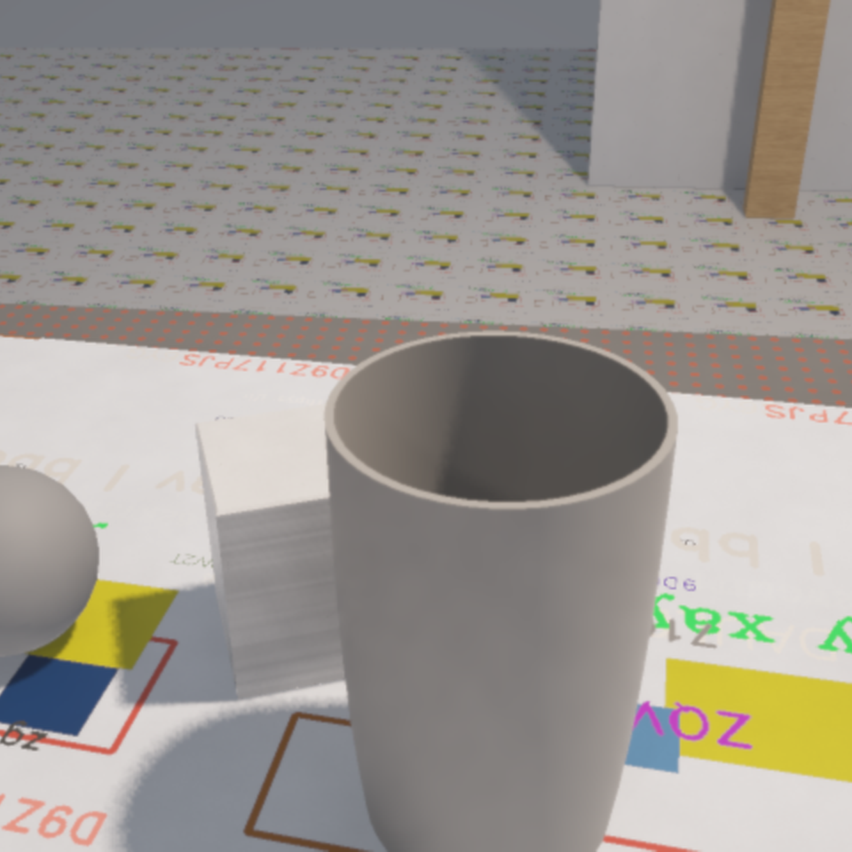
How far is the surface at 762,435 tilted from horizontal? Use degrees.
approx. 0°
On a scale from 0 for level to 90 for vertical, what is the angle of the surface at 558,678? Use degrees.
approx. 89°
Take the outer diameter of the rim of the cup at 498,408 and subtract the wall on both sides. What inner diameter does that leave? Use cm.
approx. 6.9 cm
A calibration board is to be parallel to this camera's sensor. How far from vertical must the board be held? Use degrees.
approx. 31°
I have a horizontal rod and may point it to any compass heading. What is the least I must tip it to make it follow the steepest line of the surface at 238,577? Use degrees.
approx. 90°
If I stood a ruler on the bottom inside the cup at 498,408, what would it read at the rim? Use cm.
approx. 10.8 cm
